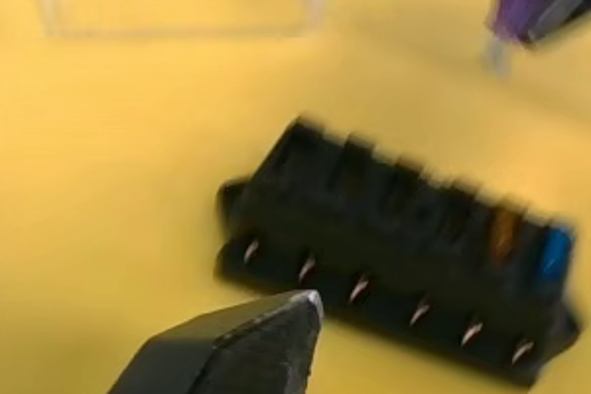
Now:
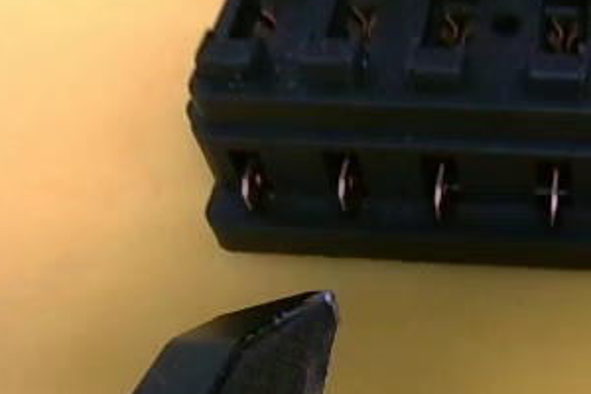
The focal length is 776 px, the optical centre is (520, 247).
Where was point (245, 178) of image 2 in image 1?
[252, 245]
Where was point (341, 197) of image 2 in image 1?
[302, 274]
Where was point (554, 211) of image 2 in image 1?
[415, 318]
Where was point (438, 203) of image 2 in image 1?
[355, 293]
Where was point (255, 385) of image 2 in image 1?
on the gripper
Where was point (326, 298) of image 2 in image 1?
on the gripper
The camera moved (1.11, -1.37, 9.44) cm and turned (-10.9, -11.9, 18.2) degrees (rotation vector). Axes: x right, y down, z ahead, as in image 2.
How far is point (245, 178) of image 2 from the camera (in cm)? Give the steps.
In image 1: (252, 245)
Lens distortion: small
With the camera's turn undone = (252, 245) rotated by (10.9, 11.9, -18.2) degrees = (408, 158)
Disparity in x = 408 − 245 = 163 px
Pixels from centre = 408 − 520 = -112 px
Depth = (focal length × move right − pixels from centre × move ahead) ÷ disparity = (776 × 1.11 − (-112) × 9.44) ÷ 163 = (861.36 − (-1057.28)) ÷ 163 = 1918.64 ÷ 163 = 11.8 cm
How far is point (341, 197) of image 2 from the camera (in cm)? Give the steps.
In image 1: (302, 274)
Lens distortion: small
With the camera's turn undone = (302, 274) rotated by (10.9, 11.9, -18.2) degrees = (461, 169)
Disparity in x = 461 − 341 = 120 px
Pixels from centre = 461 − 520 = -59 px
Depth = (focal length × move right − pixels from centre × move ahead) ÷ disparity = (776 × 1.11 − (-59) × 9.44) ÷ 120 = (861.36 − (-556.96)) ÷ 120 = 1418.32 ÷ 120 = 11.8 cm
